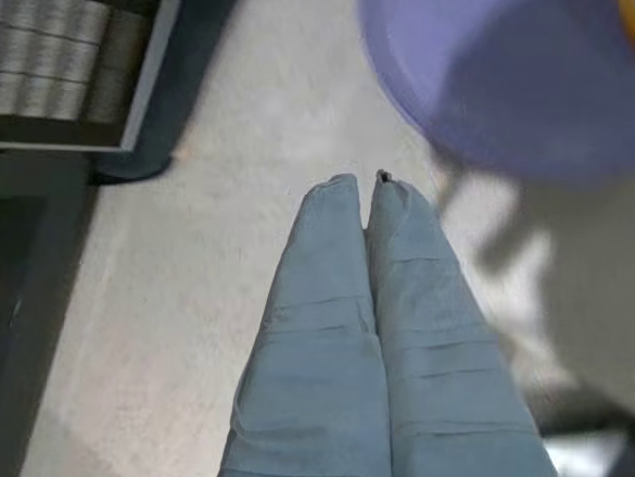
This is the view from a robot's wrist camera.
**What's the camera's distance to the point at (x=126, y=283)?**
48.0cm.

**What's the camera's distance to the point at (x=178, y=425)?**
47.1cm.

**What's the camera's distance to the point at (x=541, y=151)?**
34.1cm.

**What's the camera's distance to the point at (x=205, y=90)?**
43.3cm.

**What's the camera's distance to the point at (x=406, y=67)?**
36.8cm.

**What's the camera's distance to the point at (x=493, y=275)?**
36.5cm.

**What's the z-distance of the point at (x=115, y=193) from the camera?**
47.6cm.

